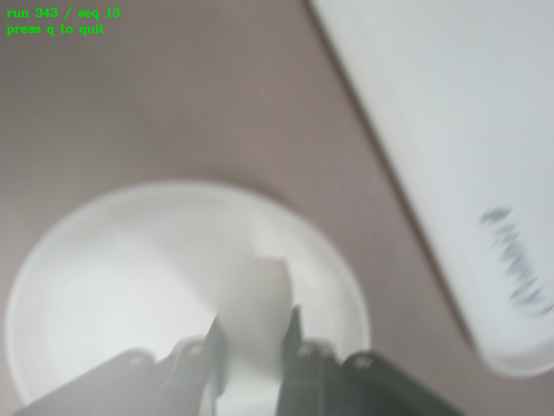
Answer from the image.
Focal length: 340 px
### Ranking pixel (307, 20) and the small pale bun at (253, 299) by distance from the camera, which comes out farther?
pixel (307, 20)

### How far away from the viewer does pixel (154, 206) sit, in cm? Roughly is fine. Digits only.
17

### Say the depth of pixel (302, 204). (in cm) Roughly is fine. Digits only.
19

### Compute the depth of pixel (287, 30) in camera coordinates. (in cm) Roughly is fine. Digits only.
16

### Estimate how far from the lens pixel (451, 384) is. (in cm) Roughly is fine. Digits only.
23

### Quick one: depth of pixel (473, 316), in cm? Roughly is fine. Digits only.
21

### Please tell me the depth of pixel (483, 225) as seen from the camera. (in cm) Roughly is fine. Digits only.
20

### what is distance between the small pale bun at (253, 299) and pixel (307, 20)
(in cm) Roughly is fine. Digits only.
13

